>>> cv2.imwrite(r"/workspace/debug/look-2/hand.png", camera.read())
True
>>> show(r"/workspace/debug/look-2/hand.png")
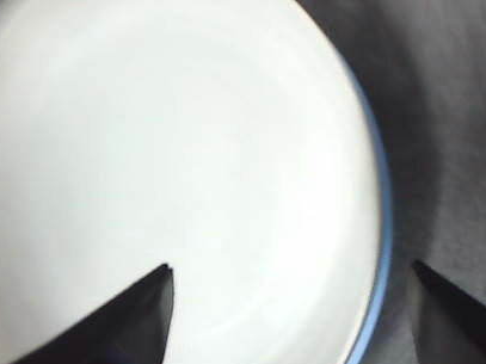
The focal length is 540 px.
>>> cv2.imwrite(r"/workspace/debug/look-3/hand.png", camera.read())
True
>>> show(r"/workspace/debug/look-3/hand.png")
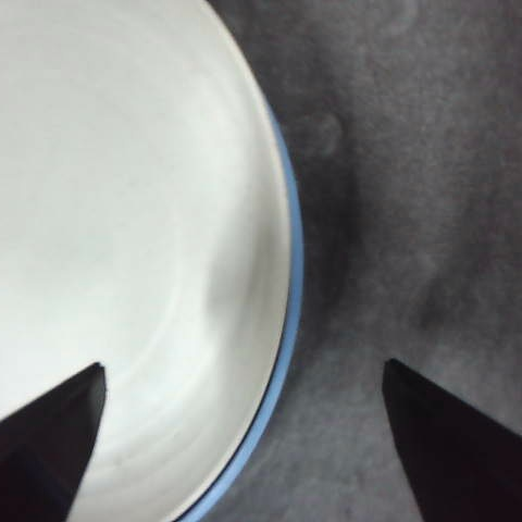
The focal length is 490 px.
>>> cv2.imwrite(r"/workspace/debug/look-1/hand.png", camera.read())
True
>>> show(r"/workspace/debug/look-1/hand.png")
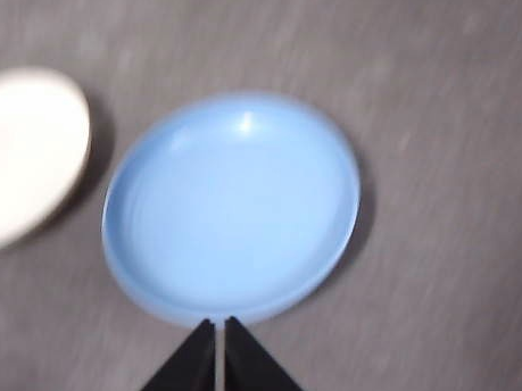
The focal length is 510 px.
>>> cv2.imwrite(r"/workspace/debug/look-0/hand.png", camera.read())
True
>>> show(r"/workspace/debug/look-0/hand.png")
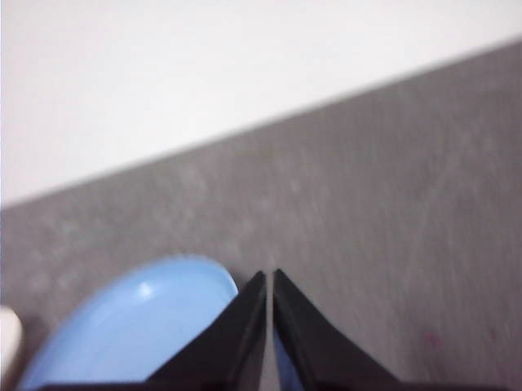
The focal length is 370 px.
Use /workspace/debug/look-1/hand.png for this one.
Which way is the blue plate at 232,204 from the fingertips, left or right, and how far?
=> Right: 1.2 cm.
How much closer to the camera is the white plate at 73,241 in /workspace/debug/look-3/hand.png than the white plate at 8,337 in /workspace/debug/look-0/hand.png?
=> 22.2 cm.
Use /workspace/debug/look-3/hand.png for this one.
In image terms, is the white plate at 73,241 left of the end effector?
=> Yes.
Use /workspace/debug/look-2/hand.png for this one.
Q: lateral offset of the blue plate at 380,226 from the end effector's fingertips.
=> Right: 2.8 cm.
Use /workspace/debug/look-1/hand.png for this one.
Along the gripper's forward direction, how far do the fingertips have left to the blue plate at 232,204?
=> Roughly 27.6 cm.
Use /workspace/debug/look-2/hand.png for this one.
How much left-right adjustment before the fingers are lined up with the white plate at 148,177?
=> Left: 6.1 cm.
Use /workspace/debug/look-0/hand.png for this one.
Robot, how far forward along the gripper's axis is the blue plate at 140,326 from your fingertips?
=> Roughly 18.2 cm.
